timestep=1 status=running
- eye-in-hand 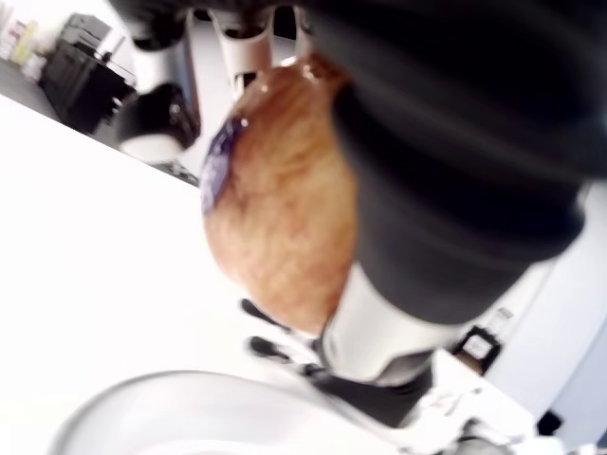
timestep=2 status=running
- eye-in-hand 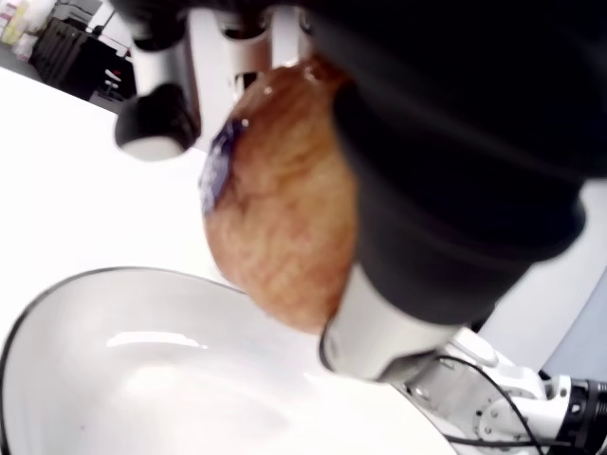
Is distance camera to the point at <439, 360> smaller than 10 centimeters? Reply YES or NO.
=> NO
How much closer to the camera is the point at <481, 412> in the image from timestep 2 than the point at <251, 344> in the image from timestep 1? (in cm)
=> 7.3 centimeters
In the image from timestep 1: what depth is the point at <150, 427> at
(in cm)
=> 11.2 centimeters
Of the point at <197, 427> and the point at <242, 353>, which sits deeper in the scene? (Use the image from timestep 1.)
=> the point at <242, 353>
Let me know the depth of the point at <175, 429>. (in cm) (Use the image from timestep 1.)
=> 12.1 centimeters
